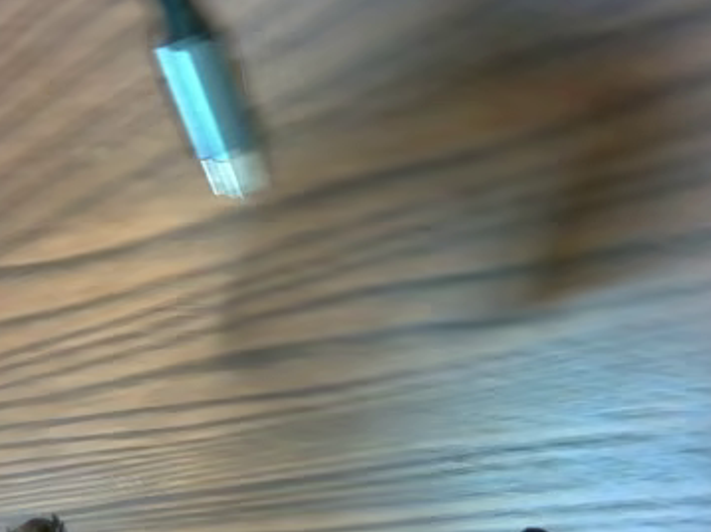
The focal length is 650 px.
<question>How far is the silver-tipped plug at <199, 76> from where the picture was taken (cm)?</question>
<answer>12</answer>
<question>Measure the silver-tipped plug at <199, 76> for me, longest side. Measure in cm.</question>
<answer>3</answer>
